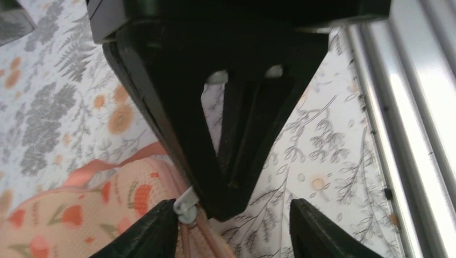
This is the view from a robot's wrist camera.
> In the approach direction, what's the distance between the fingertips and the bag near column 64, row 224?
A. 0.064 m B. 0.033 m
A. 0.064 m
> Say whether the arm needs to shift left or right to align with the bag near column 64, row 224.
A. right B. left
B. left
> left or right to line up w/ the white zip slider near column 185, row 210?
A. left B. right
A. left
